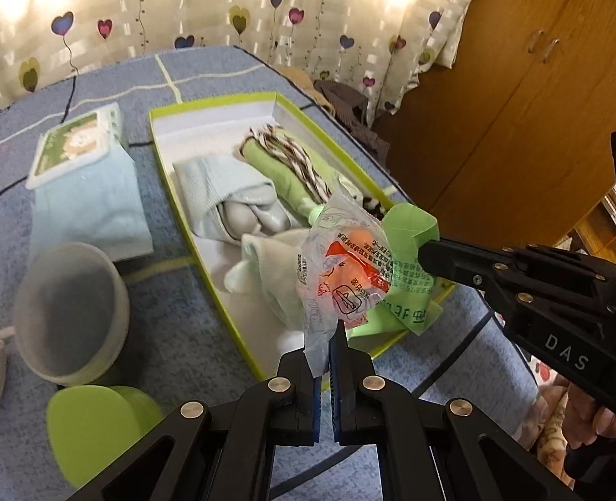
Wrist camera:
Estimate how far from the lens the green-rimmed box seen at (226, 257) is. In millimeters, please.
190 mm.
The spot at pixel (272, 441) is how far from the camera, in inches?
2.5 in.
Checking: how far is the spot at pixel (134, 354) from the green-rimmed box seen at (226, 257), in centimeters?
9.2 cm.
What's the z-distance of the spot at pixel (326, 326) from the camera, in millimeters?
102 mm.
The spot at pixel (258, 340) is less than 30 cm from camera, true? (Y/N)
Y.
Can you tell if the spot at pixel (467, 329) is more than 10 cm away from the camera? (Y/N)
Y.
